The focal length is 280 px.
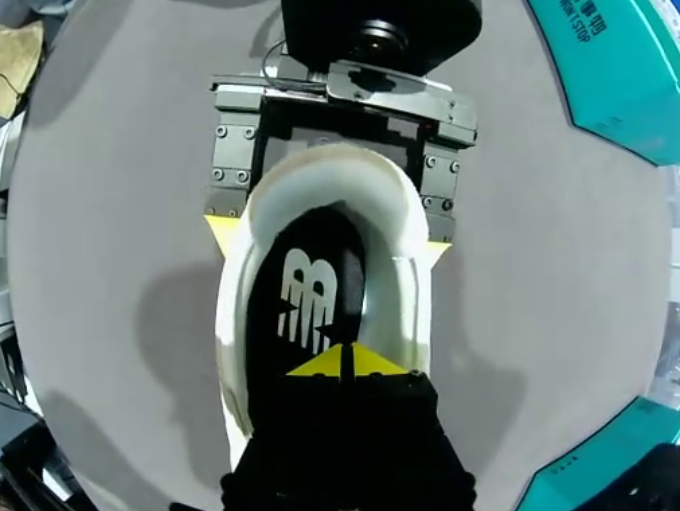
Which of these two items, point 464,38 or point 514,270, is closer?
point 464,38

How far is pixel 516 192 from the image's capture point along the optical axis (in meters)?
0.191

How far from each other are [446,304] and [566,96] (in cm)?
26.0

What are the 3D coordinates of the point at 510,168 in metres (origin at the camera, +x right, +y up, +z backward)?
(0.135, 0.068, -0.190)

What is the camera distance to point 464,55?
0.602 feet

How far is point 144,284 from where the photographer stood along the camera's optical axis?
0.548ft

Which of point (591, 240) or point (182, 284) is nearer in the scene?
point (182, 284)

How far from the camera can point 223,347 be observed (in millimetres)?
98

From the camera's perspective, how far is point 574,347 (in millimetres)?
206

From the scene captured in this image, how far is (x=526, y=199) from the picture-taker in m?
0.192

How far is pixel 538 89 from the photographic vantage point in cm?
19.2

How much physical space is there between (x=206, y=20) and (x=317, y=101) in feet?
0.561

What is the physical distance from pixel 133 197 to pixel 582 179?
1.292 feet

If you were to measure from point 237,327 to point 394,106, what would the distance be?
11.2 centimetres

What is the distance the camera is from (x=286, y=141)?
0.174 meters

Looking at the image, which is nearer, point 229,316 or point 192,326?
point 229,316

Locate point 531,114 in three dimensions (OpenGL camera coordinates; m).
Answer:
(0.173, 0.125, -0.191)

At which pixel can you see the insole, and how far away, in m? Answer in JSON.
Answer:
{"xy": [315, 289], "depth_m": 0.138}
